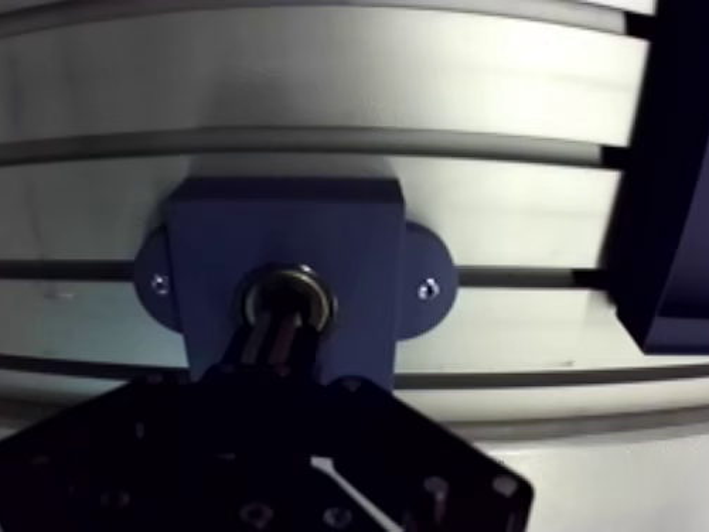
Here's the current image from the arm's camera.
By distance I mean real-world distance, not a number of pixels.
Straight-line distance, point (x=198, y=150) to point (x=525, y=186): 11.5 centimeters.
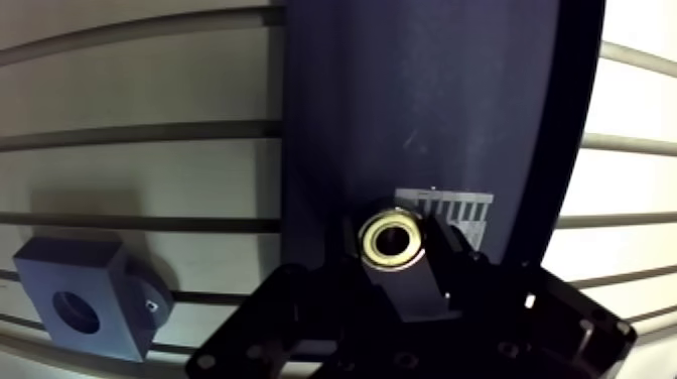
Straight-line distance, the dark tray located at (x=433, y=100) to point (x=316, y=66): 5.2 centimeters.
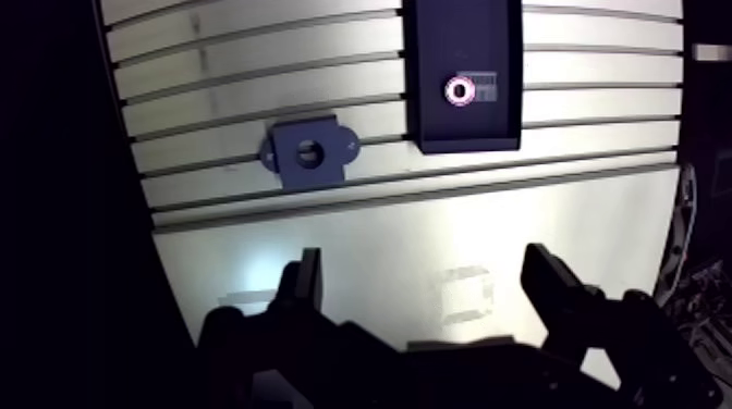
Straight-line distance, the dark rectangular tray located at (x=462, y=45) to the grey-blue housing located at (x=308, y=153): 22.4 centimeters.
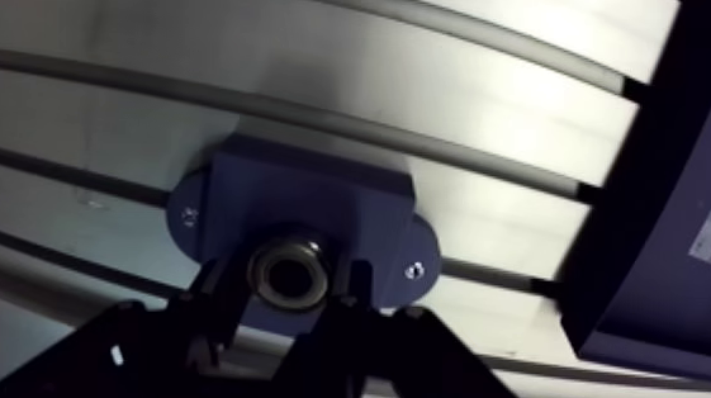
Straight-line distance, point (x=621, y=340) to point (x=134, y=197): 23.3 centimeters.
